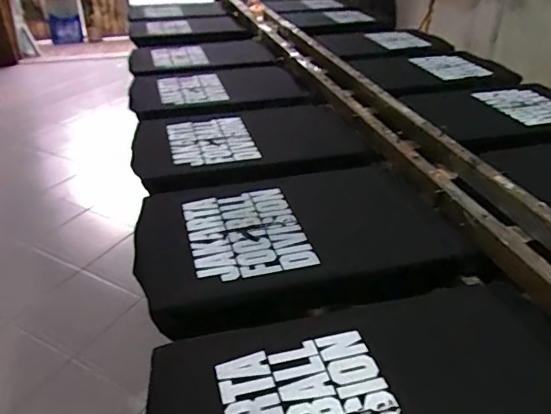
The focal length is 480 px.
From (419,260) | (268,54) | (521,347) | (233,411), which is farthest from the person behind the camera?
(268,54)

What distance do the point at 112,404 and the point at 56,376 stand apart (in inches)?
16.18

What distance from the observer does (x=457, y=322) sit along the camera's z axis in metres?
0.819

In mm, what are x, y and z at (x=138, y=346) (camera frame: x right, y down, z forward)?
(-572, 580, 2009)

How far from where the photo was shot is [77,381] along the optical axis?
1.914m

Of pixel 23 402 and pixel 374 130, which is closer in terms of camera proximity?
pixel 374 130

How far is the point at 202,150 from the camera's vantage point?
1.389 metres

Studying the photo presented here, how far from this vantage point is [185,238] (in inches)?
40.65

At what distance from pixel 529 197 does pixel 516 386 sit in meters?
0.487

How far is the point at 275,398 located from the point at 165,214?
542 mm

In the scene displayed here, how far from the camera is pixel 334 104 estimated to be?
1630 mm

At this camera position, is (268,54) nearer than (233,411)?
No

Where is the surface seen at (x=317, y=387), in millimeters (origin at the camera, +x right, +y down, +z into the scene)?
(61, 265, 710)

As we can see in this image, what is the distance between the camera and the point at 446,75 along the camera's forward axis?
2.023m

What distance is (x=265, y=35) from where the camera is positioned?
2396mm

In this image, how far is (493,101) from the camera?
172.7 centimetres

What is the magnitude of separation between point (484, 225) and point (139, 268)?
0.722 metres

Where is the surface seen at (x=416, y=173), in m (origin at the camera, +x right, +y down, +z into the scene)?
(0.358, -0.087, 1.230)

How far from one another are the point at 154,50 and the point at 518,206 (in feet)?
6.357

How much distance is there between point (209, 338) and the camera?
0.776m

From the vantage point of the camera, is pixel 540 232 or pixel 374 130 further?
pixel 374 130

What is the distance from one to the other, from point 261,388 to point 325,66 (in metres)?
1.737

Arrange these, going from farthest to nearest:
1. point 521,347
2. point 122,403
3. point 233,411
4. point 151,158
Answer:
point 122,403 > point 151,158 > point 521,347 > point 233,411
